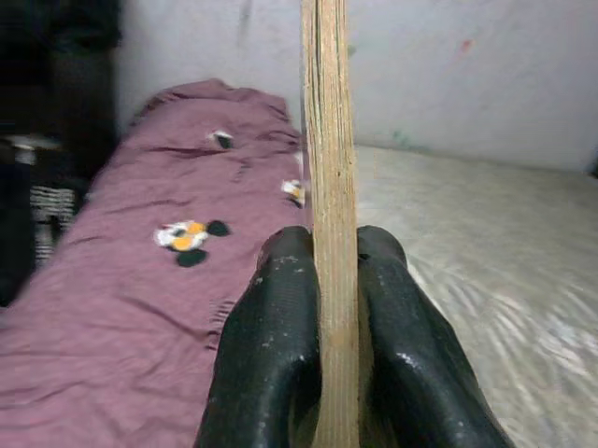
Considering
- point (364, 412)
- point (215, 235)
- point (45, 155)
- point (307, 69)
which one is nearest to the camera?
point (364, 412)

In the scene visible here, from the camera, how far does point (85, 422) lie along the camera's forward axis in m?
0.399

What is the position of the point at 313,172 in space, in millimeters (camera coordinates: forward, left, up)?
(82, -2, 11)

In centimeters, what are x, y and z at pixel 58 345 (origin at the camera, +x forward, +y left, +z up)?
(47.7, 30.8, -15.6)

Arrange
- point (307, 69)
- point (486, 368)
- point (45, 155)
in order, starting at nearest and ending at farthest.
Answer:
point (307, 69)
point (486, 368)
point (45, 155)

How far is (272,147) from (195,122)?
8.81 inches

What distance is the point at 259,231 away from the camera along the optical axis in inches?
29.79

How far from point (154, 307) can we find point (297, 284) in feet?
1.776

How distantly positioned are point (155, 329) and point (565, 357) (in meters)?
0.653

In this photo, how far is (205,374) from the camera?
477 mm

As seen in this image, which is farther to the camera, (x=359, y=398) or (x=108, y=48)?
(x=108, y=48)

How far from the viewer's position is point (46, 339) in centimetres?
48.4

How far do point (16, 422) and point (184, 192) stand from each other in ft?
1.699

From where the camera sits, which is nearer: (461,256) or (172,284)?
(172,284)

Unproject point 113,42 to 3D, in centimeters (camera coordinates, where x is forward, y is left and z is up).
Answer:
(93.9, 46.9, 44.7)

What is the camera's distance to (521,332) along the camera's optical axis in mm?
663

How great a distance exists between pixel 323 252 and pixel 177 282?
574 millimetres

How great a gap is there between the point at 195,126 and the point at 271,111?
0.873 ft

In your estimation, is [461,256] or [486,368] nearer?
[486,368]

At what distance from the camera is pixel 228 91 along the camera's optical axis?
3.967 ft

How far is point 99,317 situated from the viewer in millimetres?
523

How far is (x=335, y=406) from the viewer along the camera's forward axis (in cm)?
7.2

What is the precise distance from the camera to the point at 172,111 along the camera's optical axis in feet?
3.574
